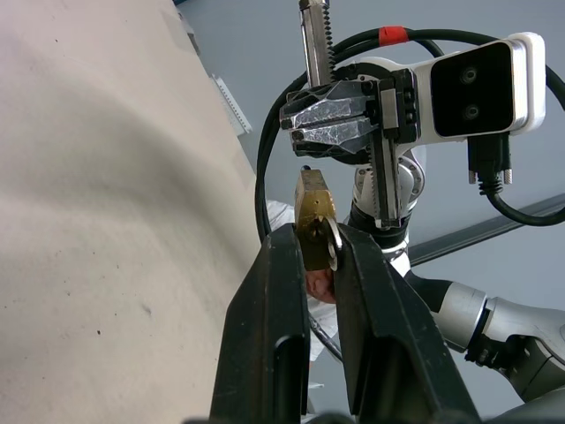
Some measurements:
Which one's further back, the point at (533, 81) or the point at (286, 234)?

The point at (533, 81)

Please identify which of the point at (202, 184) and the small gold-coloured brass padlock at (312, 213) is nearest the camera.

The small gold-coloured brass padlock at (312, 213)

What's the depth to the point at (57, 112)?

0.197 m

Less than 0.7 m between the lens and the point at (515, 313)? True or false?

True

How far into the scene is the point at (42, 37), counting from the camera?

0.211 m

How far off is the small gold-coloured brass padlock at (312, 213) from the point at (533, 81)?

0.133 m

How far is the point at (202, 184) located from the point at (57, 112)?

0.185 m

